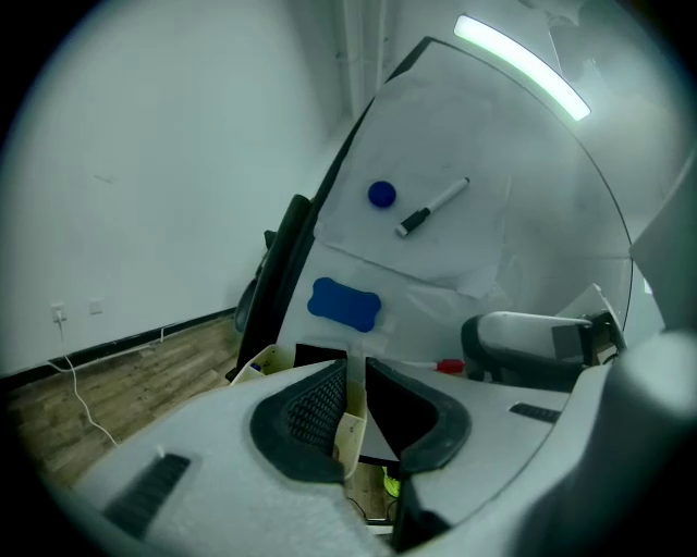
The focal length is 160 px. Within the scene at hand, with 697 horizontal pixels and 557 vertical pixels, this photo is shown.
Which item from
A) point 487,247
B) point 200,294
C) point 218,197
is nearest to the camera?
point 487,247

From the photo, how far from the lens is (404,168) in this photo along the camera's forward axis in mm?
162

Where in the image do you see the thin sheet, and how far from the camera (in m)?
(436, 261), 0.162 m

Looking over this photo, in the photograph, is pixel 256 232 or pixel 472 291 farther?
pixel 256 232

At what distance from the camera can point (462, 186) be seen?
6.11 inches

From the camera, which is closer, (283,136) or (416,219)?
(416,219)

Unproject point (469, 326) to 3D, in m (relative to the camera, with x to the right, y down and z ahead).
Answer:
(0.066, 0.027, 0.078)

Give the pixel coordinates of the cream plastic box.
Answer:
[256, 366]

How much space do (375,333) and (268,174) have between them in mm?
1704

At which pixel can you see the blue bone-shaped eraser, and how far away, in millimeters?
(344, 305), 163 millimeters

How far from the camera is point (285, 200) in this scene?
5.381 feet

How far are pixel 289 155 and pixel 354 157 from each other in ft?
5.75

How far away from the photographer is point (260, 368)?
0.475 ft

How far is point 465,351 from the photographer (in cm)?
7.7

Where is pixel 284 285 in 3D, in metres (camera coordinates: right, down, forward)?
(-0.073, 0.008, 0.171)

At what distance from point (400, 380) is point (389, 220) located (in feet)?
0.48

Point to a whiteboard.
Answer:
[549,184]

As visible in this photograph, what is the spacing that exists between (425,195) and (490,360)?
16.7cm

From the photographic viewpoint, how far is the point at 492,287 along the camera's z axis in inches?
6.40

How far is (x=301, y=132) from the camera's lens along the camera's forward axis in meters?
1.34

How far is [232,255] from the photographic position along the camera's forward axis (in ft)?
4.33
